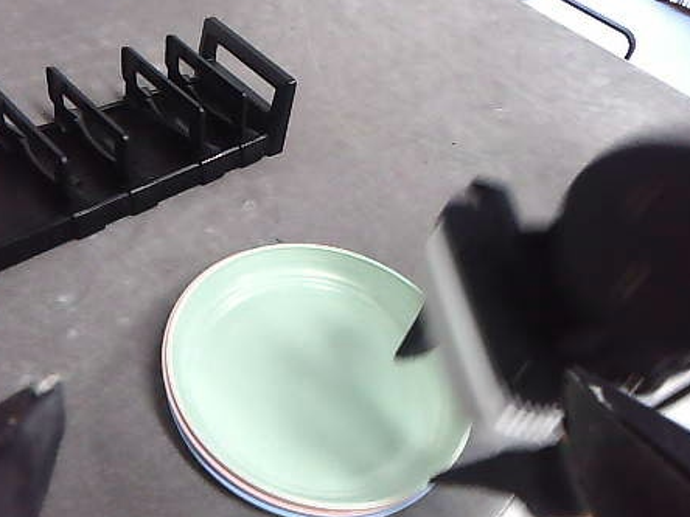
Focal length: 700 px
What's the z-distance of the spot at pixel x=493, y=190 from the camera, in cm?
29.5 centimetres
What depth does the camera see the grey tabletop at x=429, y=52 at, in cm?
85.9 centimetres
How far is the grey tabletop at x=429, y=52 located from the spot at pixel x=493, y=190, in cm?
60.9 centimetres
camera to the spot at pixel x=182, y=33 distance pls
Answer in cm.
76.2 centimetres
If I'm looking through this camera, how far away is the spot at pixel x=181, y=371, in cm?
45.0 centimetres
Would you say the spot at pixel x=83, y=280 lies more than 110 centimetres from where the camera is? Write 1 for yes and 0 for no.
0
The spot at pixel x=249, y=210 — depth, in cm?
59.6 centimetres
